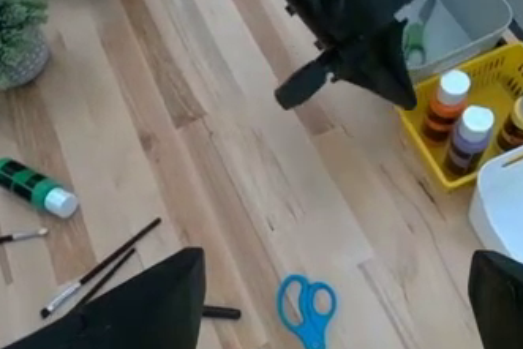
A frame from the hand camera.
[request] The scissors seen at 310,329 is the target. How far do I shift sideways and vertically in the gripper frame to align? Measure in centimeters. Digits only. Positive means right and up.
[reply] 0.6, -24.7
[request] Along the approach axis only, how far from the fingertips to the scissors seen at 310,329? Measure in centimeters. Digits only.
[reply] 31.1
